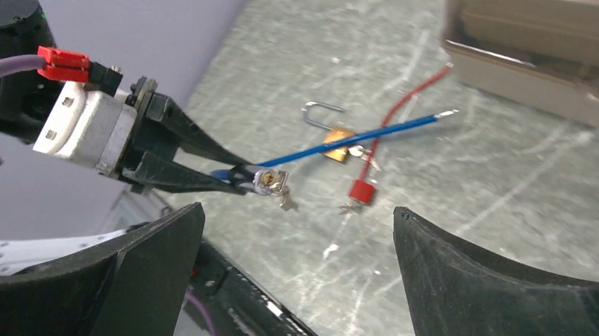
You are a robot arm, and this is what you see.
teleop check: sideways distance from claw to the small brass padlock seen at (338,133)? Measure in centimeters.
5.7cm to the right

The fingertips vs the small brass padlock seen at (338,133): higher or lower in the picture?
lower

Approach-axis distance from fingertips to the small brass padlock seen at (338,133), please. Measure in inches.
13.2in

